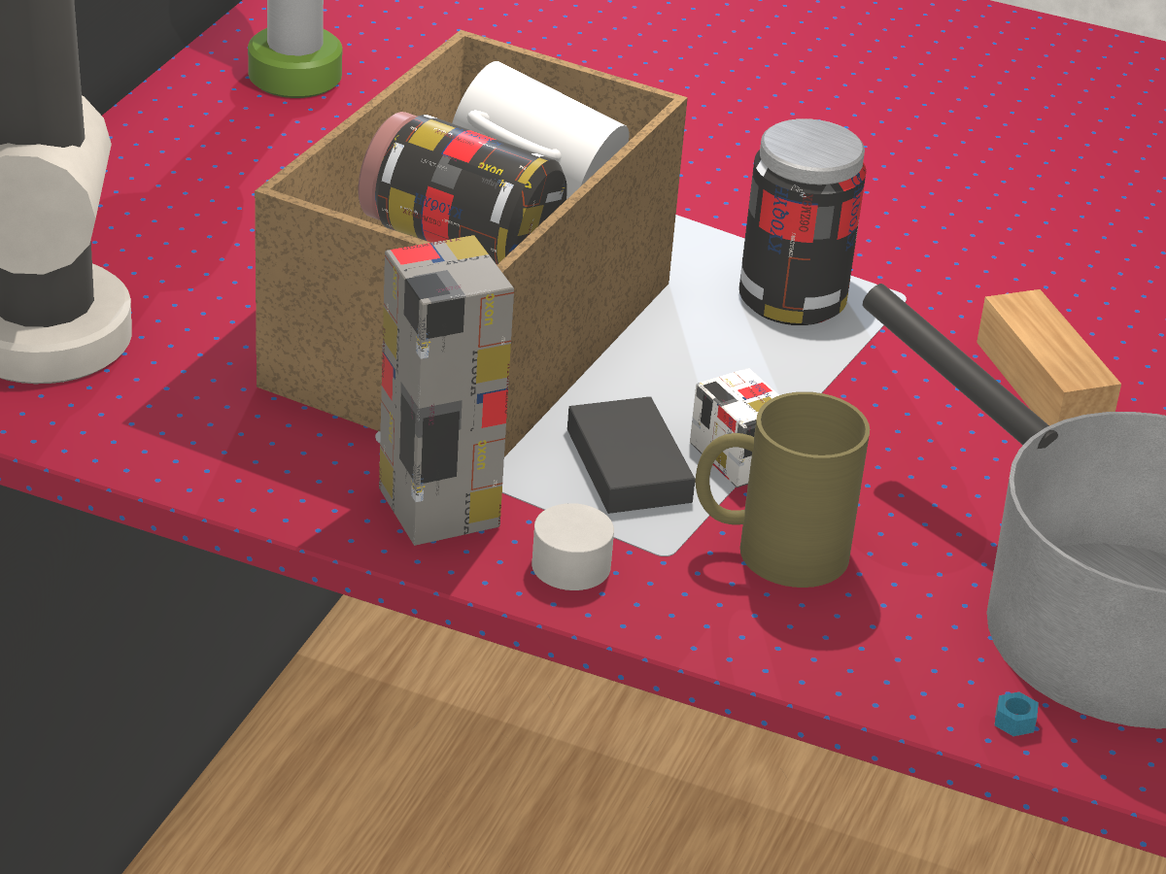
Q1. how far away is the mug at [796, 487] from the camera in this shot
No need to be exact. Write numbers in words.
A1. One hundred seventy-six centimetres.

Q2. Out of point [128, 64] and the nut at [1019, 708], which one is the farther away?
A2. Point [128, 64].

Q3. Is point [121, 155] further back in the scene than the box at [630, 454]? True or false?
A3. True.

Q4. Determine whether the jar at [457, 184] is positioned at a distance of less than 100 centimetres from the camera. True or false?
A4. False.

